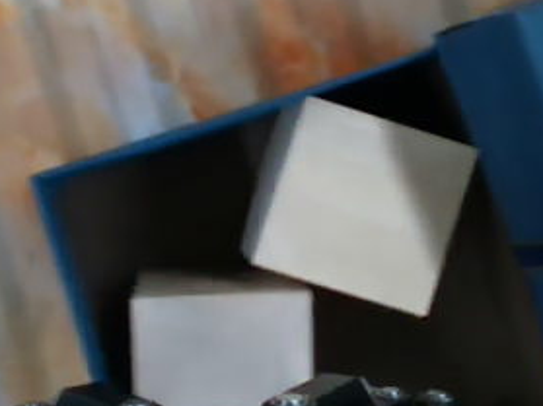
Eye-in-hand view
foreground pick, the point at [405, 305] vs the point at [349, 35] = the point at [405, 305]
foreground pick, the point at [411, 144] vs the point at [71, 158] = the point at [411, 144]
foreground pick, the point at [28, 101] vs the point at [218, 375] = the point at [218, 375]
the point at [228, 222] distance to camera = 347 millimeters
